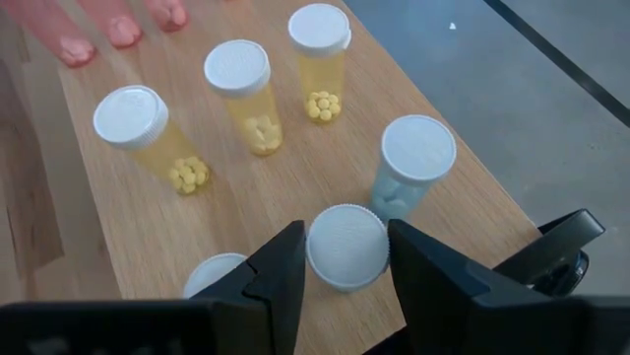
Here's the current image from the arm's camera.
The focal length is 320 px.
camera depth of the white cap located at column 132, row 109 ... 122 mm
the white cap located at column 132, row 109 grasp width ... 26 mm
